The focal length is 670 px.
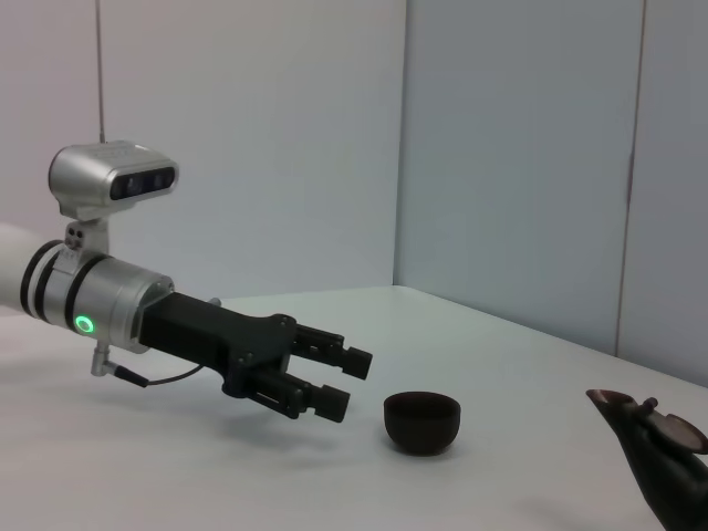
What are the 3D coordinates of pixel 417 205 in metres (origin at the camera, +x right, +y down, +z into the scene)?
(0.079, -0.087, 0.942)

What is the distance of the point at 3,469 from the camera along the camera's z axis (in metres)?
0.395

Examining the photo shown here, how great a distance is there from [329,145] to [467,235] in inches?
8.68

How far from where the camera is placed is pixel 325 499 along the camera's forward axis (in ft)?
1.230

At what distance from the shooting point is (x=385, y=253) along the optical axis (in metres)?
0.979

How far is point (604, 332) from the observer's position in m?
0.697

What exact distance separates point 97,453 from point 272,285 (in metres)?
0.484

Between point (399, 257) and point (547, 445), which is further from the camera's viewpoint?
point (399, 257)

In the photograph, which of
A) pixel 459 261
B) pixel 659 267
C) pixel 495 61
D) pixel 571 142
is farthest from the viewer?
pixel 459 261

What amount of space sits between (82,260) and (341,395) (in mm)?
183

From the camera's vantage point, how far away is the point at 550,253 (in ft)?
2.457

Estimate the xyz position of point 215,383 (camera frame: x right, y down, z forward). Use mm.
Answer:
(-120, 96, 552)

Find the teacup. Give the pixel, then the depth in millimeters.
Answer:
(422, 420), 416 millimeters

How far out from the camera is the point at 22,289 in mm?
420

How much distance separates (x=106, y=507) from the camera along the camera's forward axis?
35.9cm

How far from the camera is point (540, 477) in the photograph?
1.355 ft

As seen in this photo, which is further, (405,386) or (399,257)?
(399,257)

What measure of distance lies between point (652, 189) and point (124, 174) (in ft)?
1.565
